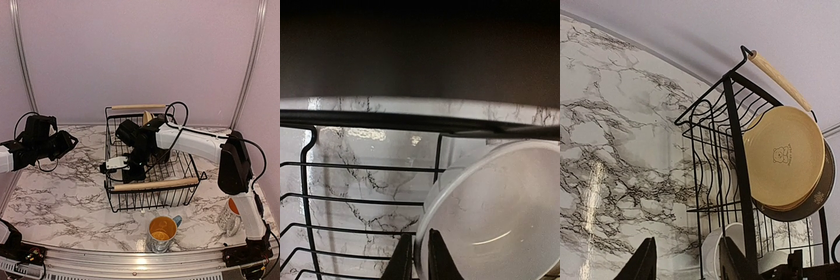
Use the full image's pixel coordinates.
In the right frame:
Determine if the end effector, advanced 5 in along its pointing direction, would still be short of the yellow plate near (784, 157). yes
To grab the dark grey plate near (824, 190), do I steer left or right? Right for the dark grey plate near (824, 190).
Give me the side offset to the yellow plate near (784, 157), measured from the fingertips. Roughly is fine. Should be 19 cm to the right.
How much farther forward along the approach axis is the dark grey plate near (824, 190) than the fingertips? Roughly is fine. Roughly 19 cm ahead of the tips.
